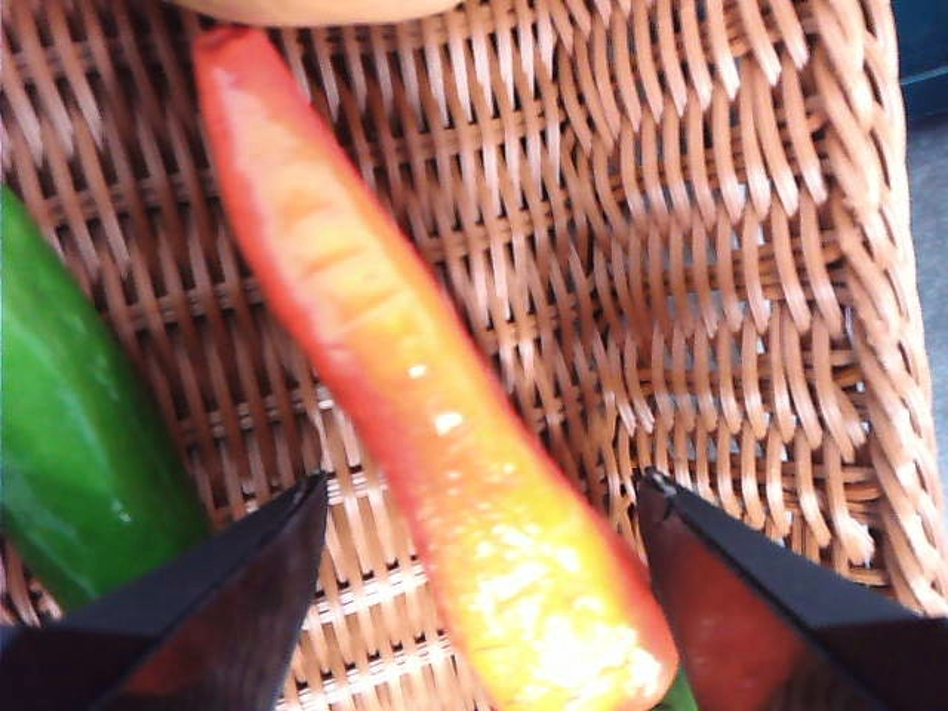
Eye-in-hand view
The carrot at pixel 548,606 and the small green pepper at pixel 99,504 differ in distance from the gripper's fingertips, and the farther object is the small green pepper.
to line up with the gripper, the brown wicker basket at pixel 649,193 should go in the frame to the left.
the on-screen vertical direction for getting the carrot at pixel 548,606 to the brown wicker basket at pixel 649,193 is up
